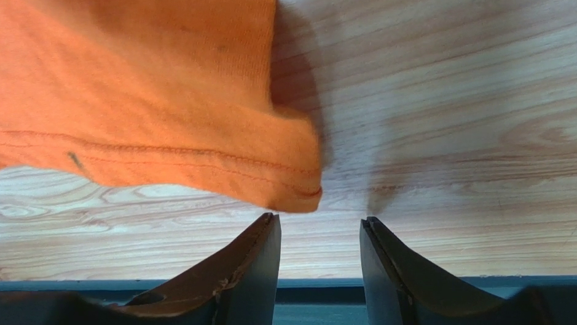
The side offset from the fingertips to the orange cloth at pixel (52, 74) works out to 8.8 centimetres left.
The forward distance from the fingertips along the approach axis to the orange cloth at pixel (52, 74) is 2.6 centimetres.
